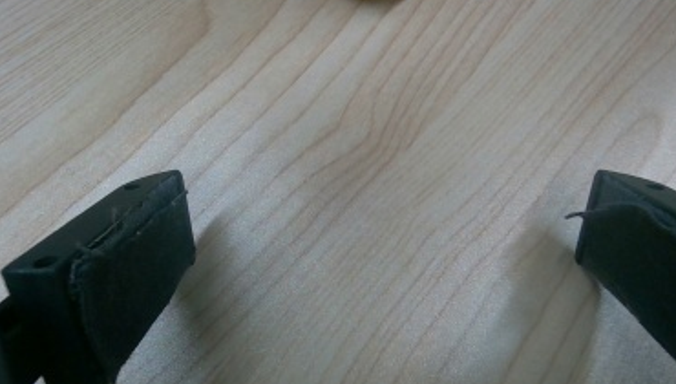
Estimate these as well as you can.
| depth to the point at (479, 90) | 0.125 meters |
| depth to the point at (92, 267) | 0.064 meters |
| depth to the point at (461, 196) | 0.111 meters |
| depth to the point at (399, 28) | 0.136 meters |
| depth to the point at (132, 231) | 0.073 meters |
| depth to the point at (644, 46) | 0.130 meters |
